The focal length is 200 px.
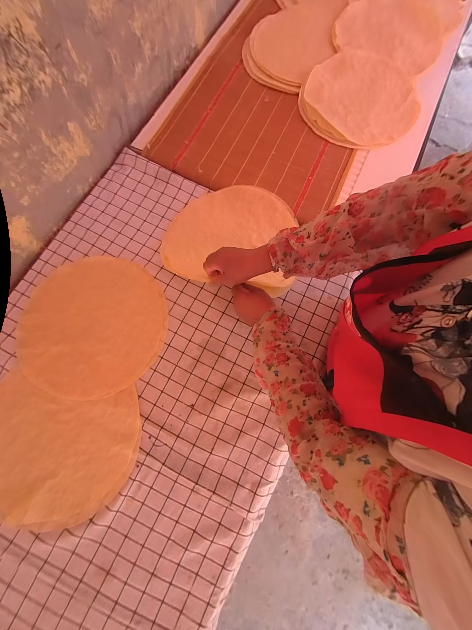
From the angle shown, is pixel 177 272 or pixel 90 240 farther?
pixel 90 240

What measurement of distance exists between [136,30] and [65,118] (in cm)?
34.9

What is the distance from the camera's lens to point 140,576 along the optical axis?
0.413 meters

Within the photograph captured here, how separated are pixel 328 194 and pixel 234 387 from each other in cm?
59.6

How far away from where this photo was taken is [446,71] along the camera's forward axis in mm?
662

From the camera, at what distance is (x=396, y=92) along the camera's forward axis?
66.5 centimetres

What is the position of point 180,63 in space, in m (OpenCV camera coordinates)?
(-0.200, -0.909, 0.730)

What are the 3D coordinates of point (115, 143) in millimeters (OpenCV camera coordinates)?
(-387, -548, 646)

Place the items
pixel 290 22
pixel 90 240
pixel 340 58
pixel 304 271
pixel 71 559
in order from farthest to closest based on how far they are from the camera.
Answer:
pixel 290 22, pixel 340 58, pixel 90 240, pixel 71 559, pixel 304 271

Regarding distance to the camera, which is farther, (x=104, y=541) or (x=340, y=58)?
(x=340, y=58)

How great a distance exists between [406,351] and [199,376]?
0.409m

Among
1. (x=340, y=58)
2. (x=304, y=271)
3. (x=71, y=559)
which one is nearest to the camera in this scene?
(x=304, y=271)

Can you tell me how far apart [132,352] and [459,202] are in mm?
604

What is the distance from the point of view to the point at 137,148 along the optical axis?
63.6cm

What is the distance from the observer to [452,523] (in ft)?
0.417

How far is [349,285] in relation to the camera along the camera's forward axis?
0.537 meters

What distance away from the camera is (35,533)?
1.386 ft

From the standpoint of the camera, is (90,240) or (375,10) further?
(375,10)

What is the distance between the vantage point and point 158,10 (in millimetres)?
603

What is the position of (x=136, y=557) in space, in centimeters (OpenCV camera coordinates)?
(-20.7, 50.6, 42.1)

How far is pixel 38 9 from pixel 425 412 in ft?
3.009

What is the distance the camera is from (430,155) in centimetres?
152.2

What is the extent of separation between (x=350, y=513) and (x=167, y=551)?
46.2cm
